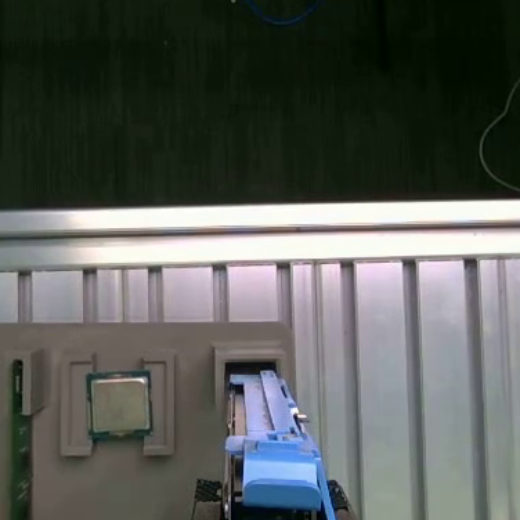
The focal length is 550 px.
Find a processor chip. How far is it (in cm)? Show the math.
Position in the image: (119, 405)
Edge pixels: (117, 371), (121, 438)
Size in the image = sqrt((121 - 117)^2 + (438 - 371)^2) = 67 px
Actual size: about 3.8 cm
Depth = focal length * actual size / size in the image = 550 * 3.8 / 67 = 31.2 cm
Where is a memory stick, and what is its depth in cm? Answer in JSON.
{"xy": [18, 468], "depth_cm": 30.1}
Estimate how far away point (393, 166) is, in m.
1.186
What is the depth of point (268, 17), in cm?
118.5
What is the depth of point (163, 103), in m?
1.166
